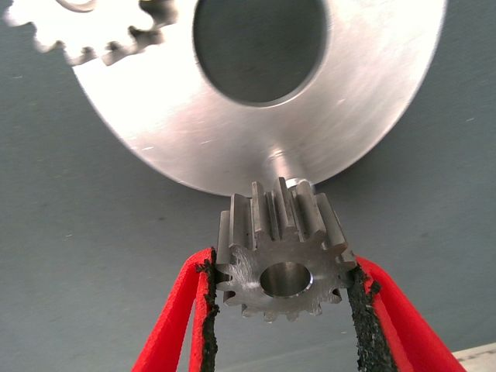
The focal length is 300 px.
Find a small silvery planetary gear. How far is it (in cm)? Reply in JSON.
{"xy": [284, 256], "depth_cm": 8.1}
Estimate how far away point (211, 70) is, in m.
0.118
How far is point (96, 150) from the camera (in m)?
0.130
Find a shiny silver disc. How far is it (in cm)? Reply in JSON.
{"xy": [214, 142], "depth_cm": 12.8}
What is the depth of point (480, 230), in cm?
18.3
